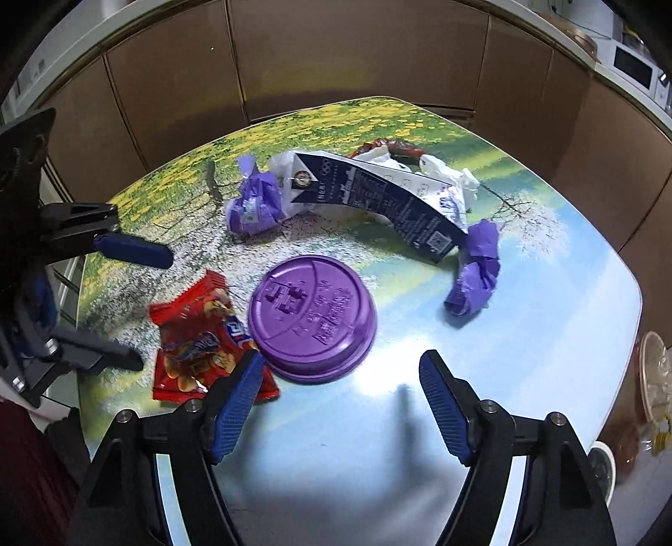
Which of the point at (144, 204) and the table located at (546, 377) is the camera farther from?
the point at (144, 204)
whats closer to the camera the flattened carton located at (389, 201) or the cup lid located at (312, 318)
the cup lid
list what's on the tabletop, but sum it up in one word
trash
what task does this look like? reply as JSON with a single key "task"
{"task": "clearing trash off a table"}
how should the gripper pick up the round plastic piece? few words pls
grip gently by opposite rim edges
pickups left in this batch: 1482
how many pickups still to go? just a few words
1482 pickups left
